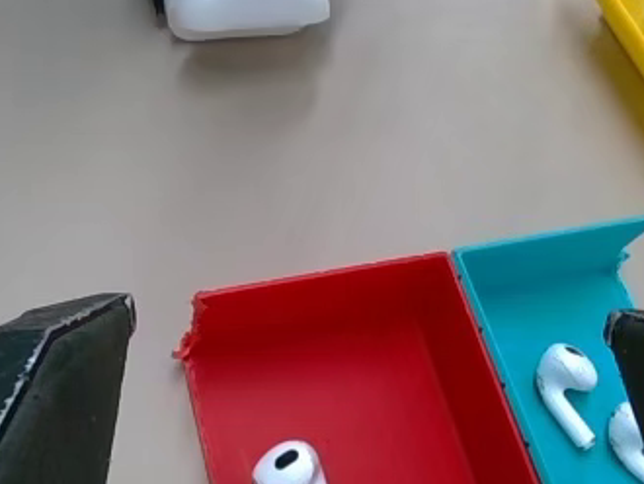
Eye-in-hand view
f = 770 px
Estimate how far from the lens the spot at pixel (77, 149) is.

It's 247 millimetres away.

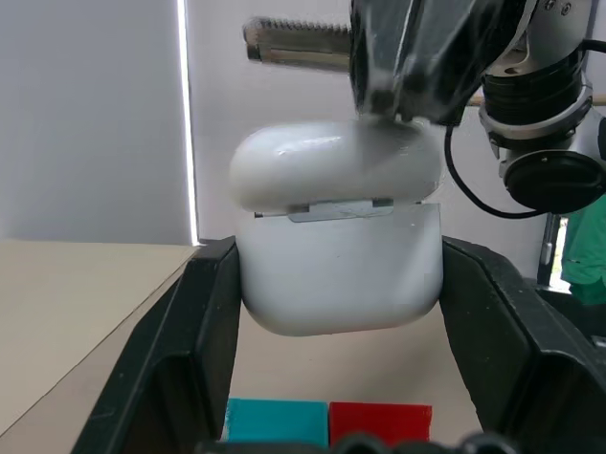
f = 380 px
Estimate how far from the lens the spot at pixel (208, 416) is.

It's 66 millimetres away.

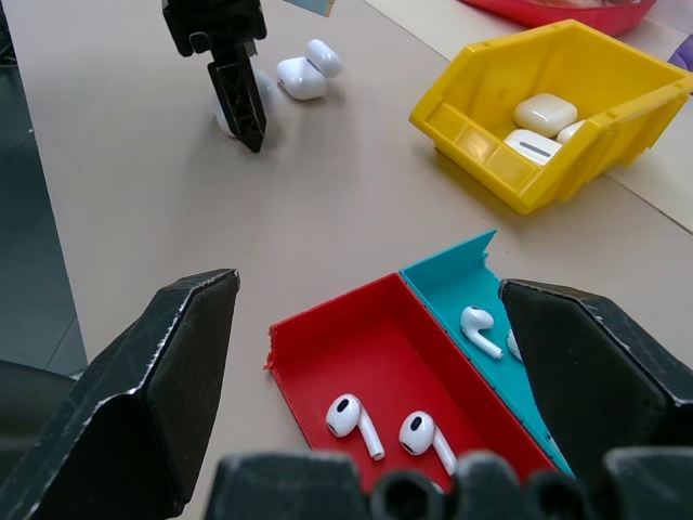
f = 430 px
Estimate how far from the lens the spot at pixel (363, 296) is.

It's 216 millimetres away.

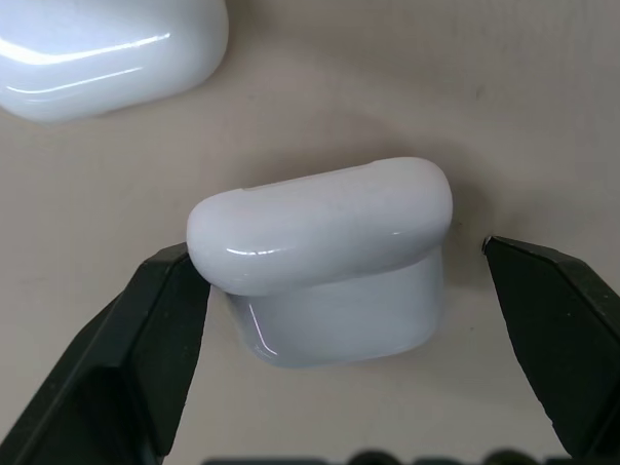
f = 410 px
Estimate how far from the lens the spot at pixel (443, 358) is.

It's 103 millimetres away.

